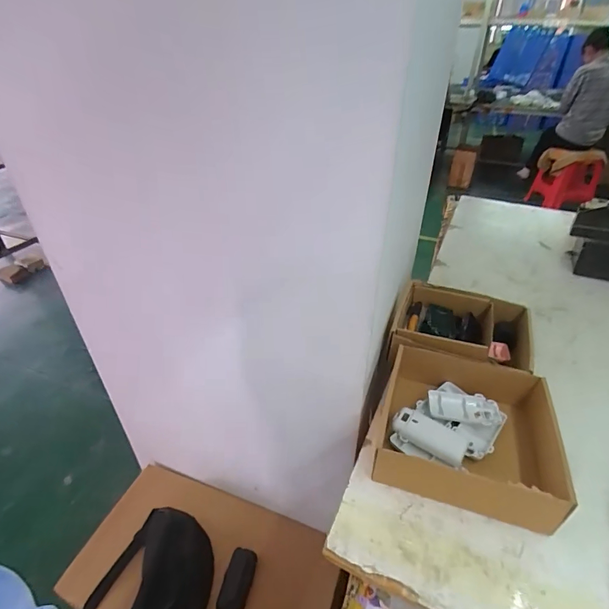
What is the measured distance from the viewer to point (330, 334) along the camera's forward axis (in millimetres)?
539

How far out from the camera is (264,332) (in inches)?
23.07

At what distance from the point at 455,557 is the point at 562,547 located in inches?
4.61

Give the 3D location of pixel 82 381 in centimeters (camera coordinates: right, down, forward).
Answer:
(-88.6, 30.6, 151.3)

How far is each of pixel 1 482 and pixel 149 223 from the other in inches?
44.88

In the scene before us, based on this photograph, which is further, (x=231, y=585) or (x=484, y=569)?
(x=231, y=585)

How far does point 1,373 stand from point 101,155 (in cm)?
152.4

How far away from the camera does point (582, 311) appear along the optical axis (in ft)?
2.43

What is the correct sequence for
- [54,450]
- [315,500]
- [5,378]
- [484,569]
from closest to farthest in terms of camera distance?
1. [484,569]
2. [315,500]
3. [54,450]
4. [5,378]

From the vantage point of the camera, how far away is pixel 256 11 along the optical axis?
5.26 inches

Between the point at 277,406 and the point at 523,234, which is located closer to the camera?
the point at 277,406

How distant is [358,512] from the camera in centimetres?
43.8

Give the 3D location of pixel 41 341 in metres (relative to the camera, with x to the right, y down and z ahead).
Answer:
(-1.111, 0.157, 1.600)

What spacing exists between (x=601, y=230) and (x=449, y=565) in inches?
29.72

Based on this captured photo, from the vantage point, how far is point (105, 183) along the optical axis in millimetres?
454

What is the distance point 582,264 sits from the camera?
0.84 meters

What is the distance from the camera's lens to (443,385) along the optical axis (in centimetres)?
56.9

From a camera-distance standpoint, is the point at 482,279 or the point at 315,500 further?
the point at 482,279

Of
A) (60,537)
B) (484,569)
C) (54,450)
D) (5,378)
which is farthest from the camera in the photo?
(5,378)

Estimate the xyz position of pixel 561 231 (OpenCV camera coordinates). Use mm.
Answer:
(689, -197, 1016)

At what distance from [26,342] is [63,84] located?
1.63 meters

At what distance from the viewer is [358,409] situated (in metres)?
0.58

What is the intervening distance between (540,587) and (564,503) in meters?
0.09
